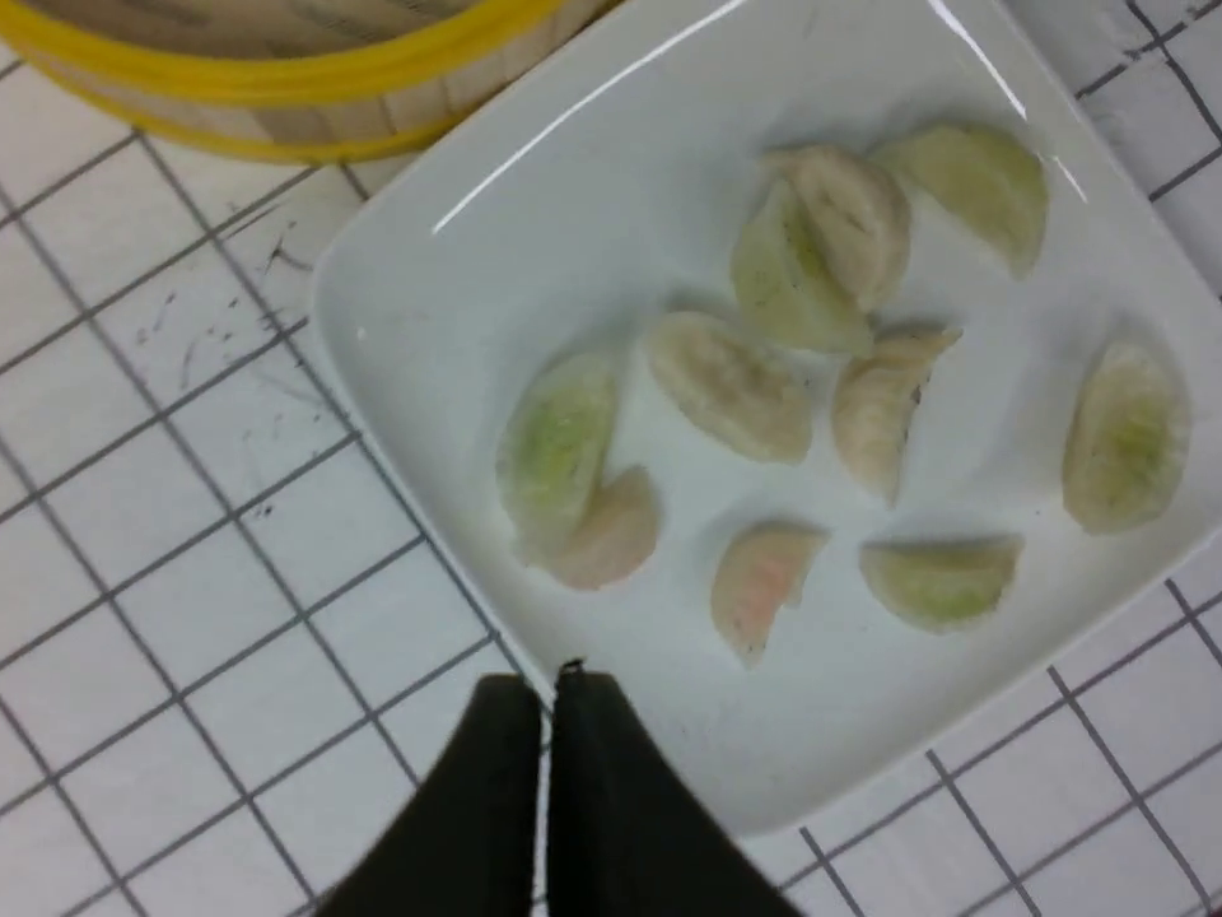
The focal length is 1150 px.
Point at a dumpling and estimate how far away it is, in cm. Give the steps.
Location: (728, 387)
Opposite edges: (647, 332), (809, 440)
Apparent span = sqrt((809 - 647)**2 + (440 - 332)**2) = 195 px
Real span ~ 5.8 cm
Depth = focal length * real span / apparent span = 1150 * 5.8 / 195 = 34.2 cm
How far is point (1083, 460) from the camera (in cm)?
34.9
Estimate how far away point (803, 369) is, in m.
0.361
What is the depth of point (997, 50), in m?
0.355
